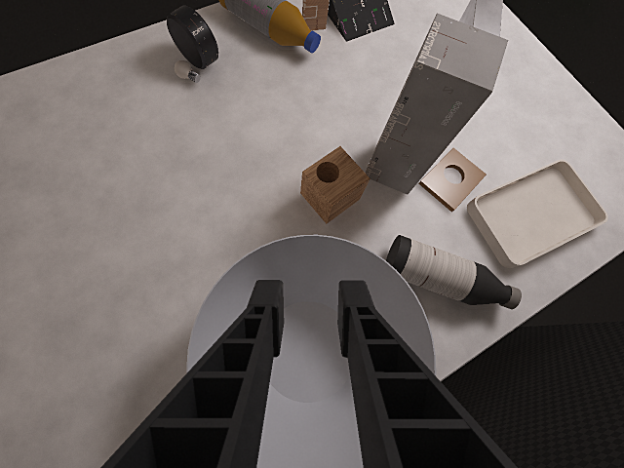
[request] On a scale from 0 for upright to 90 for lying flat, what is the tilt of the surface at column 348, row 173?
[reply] ~90 deg
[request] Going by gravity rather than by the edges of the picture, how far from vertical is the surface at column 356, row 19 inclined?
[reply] ~61 deg
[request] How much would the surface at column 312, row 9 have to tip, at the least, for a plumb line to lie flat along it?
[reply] ~0 deg
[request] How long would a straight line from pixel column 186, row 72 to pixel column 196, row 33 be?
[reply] ~2.5 inches
